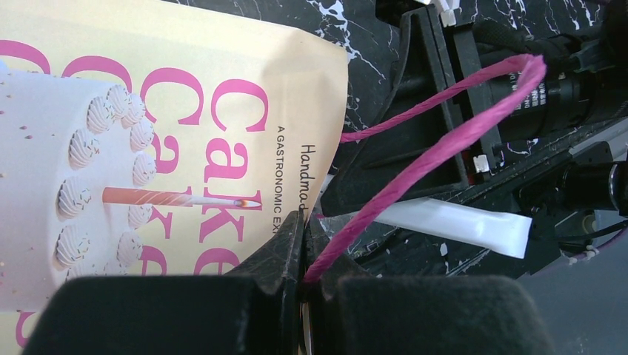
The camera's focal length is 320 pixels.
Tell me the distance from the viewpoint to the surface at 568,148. Somewhere near 18 in.
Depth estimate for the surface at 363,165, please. Around 7 in.
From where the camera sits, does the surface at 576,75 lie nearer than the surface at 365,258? yes
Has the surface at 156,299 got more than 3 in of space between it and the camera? no
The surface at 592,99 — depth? About 7 in.
